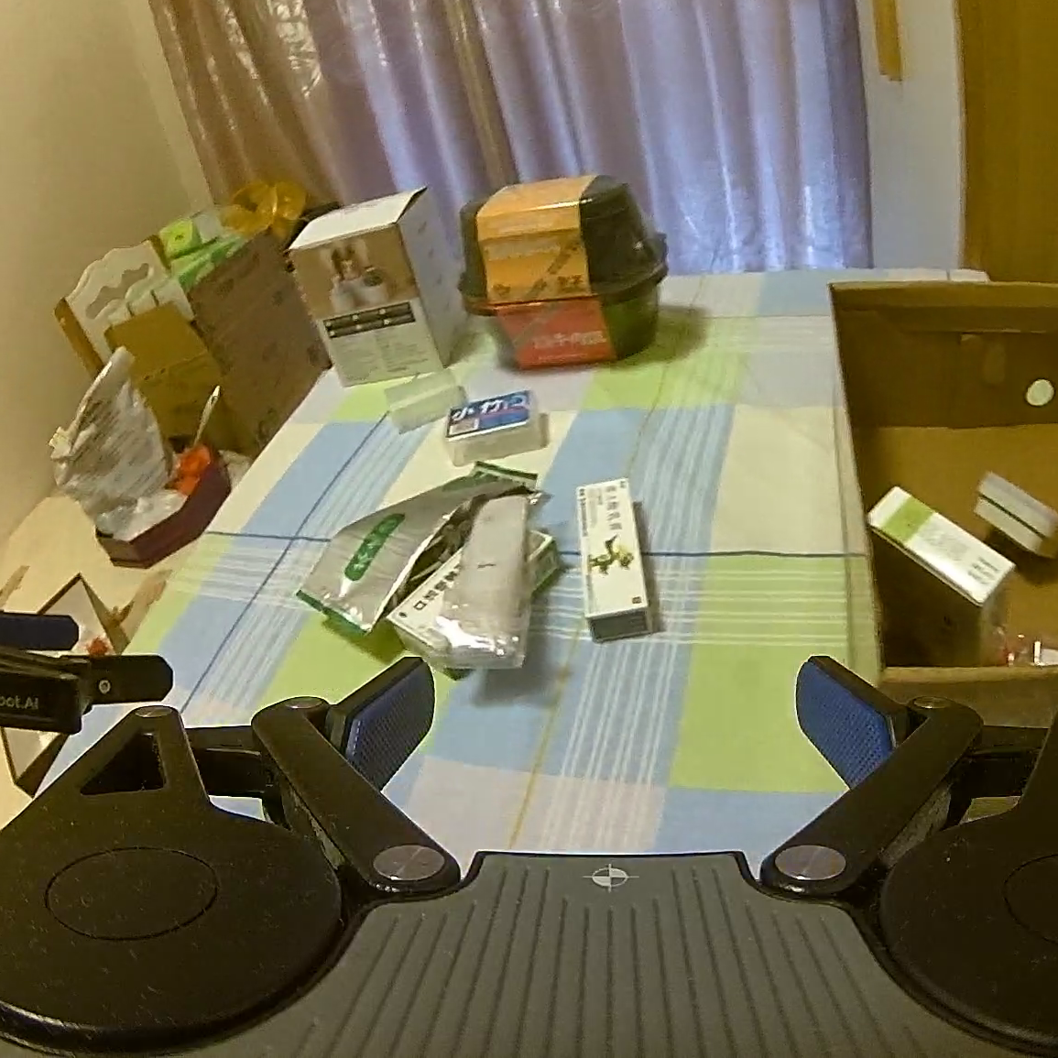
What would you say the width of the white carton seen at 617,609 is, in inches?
1.5 inches
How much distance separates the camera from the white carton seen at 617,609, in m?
0.408 metres
